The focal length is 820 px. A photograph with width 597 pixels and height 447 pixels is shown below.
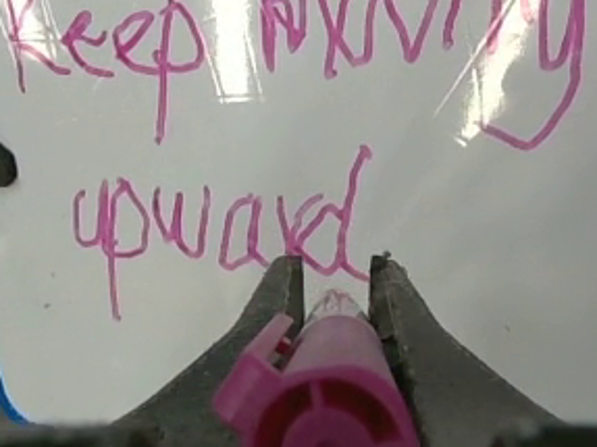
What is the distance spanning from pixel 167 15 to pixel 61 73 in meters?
0.05

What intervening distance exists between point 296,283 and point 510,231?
0.376ft

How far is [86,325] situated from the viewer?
321mm

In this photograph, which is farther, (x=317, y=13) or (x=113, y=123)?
(x=113, y=123)

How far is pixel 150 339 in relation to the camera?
309mm

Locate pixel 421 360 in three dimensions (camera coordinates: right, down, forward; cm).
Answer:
(1.5, 1.6, 9.7)

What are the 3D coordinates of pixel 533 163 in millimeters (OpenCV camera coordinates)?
(65, -17, 222)

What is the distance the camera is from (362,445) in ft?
0.23

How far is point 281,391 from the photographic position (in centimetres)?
7.7

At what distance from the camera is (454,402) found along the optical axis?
3.32 inches

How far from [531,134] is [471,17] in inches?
1.42

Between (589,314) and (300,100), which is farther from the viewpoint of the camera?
(300,100)

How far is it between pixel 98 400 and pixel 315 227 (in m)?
0.13

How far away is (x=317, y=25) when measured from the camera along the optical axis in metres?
0.24

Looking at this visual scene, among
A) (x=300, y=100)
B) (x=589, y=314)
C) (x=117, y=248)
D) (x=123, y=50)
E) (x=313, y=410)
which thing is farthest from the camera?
(x=117, y=248)

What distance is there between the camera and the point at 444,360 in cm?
9.8

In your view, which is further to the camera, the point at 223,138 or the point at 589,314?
the point at 223,138

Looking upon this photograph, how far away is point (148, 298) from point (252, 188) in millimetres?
66

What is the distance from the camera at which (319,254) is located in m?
0.26

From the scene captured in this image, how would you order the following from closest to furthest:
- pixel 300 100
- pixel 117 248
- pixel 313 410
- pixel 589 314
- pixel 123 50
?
pixel 313 410
pixel 589 314
pixel 300 100
pixel 123 50
pixel 117 248

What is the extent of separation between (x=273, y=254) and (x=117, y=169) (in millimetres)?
64

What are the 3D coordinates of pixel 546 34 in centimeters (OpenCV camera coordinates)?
(6.6, -5.0, 20.9)

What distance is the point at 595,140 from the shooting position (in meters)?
0.21
